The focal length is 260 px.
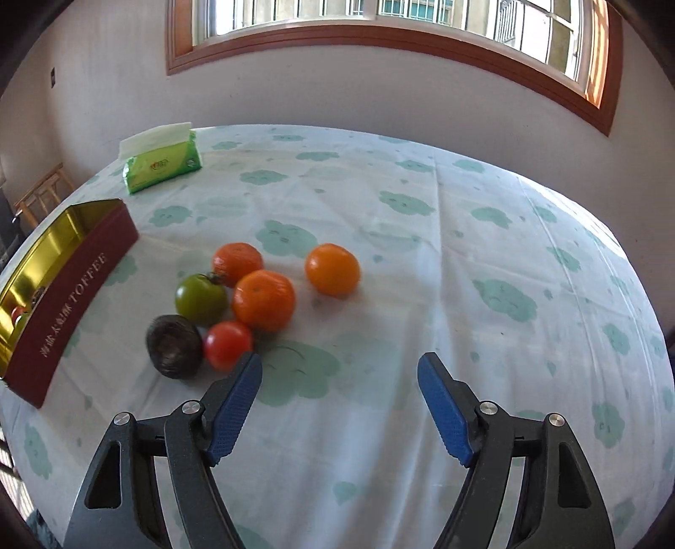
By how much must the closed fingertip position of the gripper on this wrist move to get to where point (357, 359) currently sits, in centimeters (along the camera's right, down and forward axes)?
(1.1, 0.9, 2.8)

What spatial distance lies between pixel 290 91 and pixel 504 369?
84.5 centimetres

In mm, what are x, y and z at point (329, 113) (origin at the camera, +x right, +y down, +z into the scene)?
(-27, -509, 642)

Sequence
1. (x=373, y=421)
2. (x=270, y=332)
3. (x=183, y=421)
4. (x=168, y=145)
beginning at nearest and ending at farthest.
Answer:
(x=183, y=421) → (x=373, y=421) → (x=270, y=332) → (x=168, y=145)

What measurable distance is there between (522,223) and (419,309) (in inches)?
9.57

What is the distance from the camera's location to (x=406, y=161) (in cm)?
37.7

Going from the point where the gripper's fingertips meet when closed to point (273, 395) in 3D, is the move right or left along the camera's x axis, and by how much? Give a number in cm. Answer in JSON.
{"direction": "left", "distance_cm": 3.9}

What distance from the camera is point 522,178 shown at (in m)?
0.404

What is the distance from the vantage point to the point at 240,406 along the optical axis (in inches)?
3.25

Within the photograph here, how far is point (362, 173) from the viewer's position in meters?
0.331

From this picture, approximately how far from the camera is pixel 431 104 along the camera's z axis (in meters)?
0.543

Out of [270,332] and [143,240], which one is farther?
[143,240]

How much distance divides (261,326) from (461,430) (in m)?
0.120

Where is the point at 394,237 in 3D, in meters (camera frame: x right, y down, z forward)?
(0.053, -0.046, 0.239)

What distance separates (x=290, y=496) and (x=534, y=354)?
198mm

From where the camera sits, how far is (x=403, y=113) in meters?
0.587

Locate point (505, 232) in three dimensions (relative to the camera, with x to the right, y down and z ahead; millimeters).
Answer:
(203, -67, 266)

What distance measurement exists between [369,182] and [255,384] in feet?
0.940

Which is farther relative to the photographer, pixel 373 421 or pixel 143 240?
pixel 143 240

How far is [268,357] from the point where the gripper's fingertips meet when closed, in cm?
5.3

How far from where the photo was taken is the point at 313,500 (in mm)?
100

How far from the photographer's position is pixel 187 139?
30.3cm

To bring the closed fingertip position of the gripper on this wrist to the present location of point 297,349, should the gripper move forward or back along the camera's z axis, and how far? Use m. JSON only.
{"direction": "forward", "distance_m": 0.031}

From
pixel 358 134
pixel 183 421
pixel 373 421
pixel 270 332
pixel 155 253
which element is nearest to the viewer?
pixel 183 421

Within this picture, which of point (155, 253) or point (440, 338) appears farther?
point (155, 253)

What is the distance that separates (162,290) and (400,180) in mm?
311

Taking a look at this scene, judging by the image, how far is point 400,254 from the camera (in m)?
0.224
